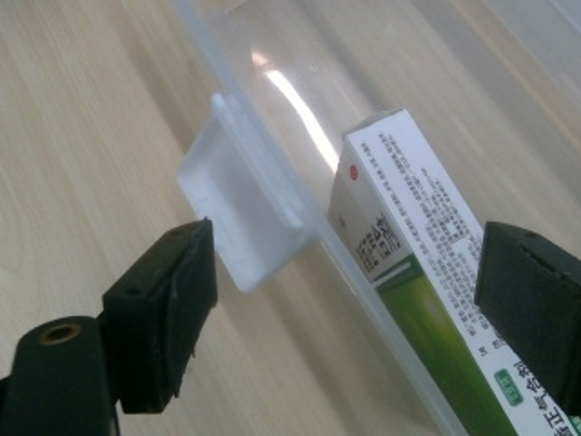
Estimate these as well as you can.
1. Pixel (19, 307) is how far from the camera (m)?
0.232
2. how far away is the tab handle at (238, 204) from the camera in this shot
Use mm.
176
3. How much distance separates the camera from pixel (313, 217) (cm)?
13.9
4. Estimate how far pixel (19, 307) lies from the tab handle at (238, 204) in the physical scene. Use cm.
15.5
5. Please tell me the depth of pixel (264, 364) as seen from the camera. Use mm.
222
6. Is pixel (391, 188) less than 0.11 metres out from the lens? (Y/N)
N
